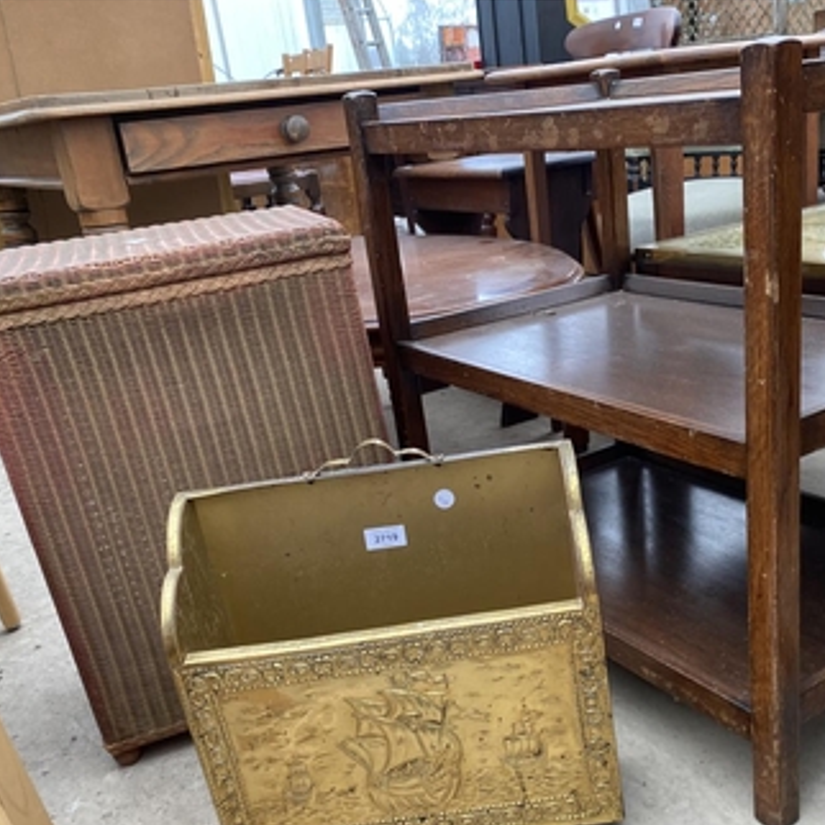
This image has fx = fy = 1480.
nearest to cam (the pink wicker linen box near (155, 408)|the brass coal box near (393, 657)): the brass coal box
